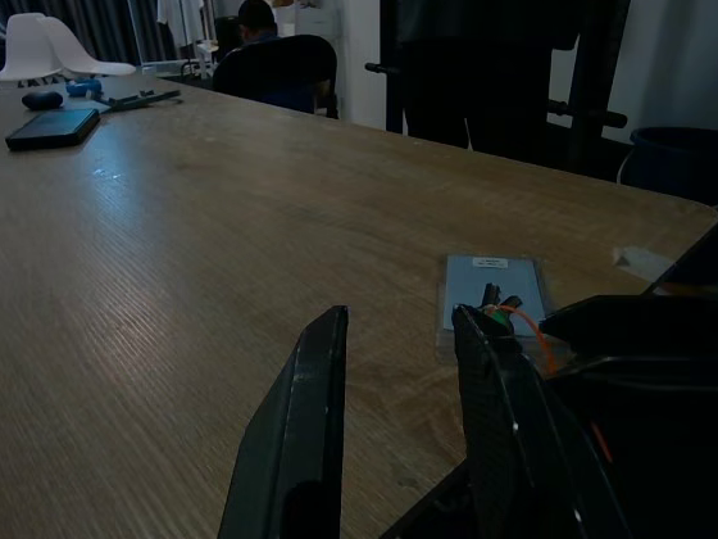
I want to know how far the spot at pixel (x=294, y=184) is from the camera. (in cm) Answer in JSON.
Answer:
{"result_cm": 49.3}
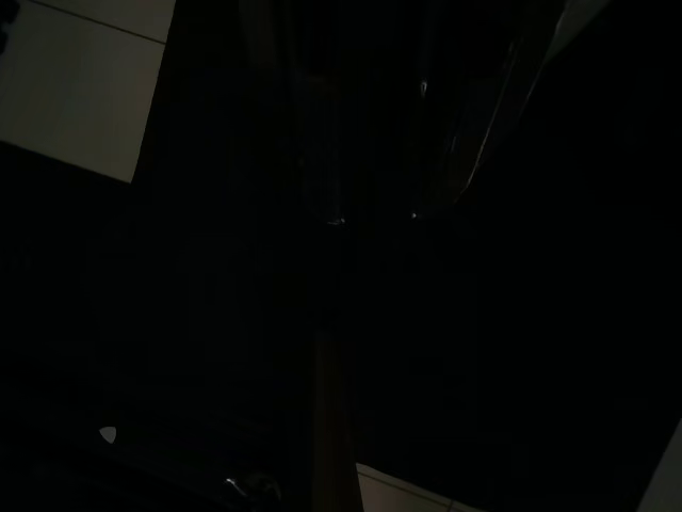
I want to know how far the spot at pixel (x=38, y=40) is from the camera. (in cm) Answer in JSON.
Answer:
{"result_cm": 84.1}
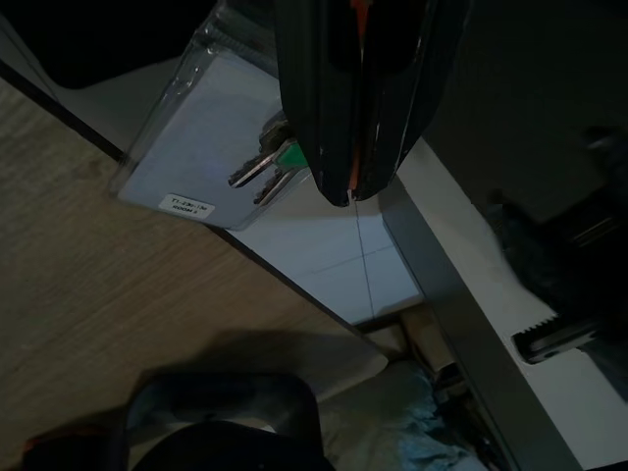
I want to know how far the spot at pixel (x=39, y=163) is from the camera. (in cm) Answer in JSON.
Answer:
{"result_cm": 14.5}
